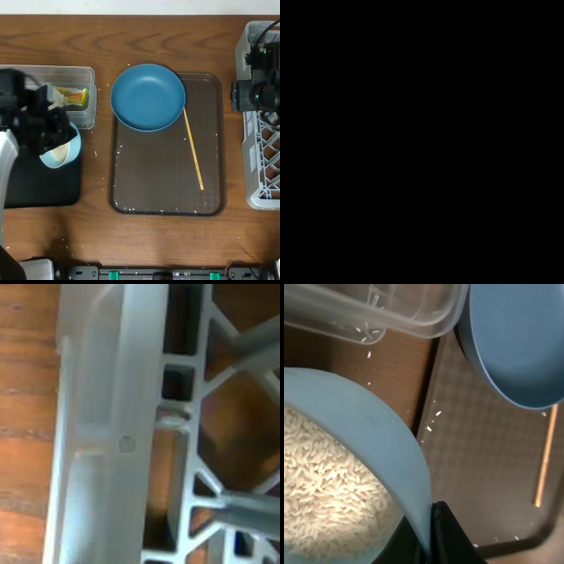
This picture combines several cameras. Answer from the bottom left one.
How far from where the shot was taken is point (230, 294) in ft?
0.781

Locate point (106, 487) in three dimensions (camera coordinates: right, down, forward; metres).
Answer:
(-0.007, 0.013, 0.127)

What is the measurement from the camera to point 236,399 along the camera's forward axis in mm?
235

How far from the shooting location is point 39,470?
22.3cm

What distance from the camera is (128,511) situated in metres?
0.126

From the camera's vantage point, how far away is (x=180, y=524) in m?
0.213

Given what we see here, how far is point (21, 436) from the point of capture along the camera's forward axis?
0.222m

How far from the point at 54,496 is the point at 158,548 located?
4.3 cm

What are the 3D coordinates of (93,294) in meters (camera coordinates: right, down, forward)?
(-0.012, -0.034, 0.163)

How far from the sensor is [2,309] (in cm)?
22.3

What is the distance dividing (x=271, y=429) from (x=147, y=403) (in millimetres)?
118

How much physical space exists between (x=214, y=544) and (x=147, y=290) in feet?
0.374

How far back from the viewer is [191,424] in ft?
0.708

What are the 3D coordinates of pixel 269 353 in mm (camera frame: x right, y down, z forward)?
(37, -21, 202)

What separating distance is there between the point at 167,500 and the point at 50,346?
0.229ft

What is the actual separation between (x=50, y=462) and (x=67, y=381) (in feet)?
0.144

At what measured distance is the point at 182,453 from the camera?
0.713 ft
